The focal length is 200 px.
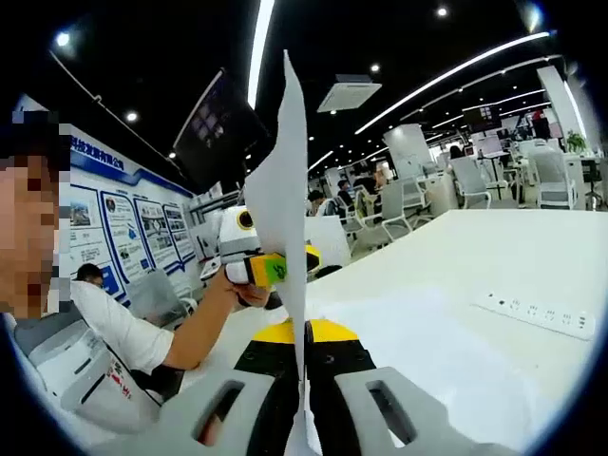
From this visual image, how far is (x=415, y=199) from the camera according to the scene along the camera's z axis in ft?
9.475

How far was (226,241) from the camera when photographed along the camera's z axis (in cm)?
24.4

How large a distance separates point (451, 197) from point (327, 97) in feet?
8.606

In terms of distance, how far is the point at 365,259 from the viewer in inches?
25.83

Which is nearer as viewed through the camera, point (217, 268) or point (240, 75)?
point (217, 268)

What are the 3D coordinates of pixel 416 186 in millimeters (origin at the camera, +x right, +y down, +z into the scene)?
(1875, -730, 2913)

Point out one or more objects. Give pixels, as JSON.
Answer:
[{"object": "white shirt", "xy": [123, 330]}, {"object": "papers", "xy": [285, 218]}, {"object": "white power strip", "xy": [537, 315]}, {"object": "poster wall", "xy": [123, 237]}]

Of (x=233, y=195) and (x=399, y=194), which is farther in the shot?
(x=233, y=195)

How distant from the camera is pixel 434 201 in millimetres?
2856

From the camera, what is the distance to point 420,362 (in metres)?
0.198

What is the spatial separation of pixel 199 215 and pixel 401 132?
19.342 feet

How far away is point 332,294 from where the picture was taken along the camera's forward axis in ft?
1.657

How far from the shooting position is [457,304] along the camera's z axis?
0.265 metres

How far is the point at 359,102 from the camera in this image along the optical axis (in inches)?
118.46

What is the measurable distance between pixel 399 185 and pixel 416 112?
3.995 meters

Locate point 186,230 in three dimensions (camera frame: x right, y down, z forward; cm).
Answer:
(-260.0, 0.1, 388.2)

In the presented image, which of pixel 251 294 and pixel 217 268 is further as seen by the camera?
pixel 217 268

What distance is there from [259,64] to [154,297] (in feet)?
8.226
